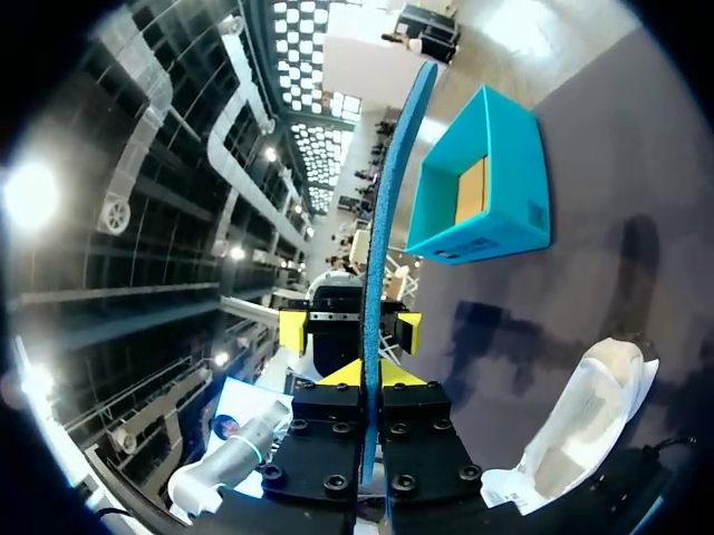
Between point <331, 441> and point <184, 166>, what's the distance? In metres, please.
Estimated: 5.578 m.

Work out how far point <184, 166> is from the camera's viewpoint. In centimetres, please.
Close to 332.3 cm.

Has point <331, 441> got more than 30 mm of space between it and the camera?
Yes.

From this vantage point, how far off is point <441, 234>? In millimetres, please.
That's 413 mm.

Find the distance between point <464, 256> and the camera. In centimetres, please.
It's 51.1 cm away.

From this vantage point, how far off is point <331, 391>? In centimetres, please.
It's 7.9 cm away.

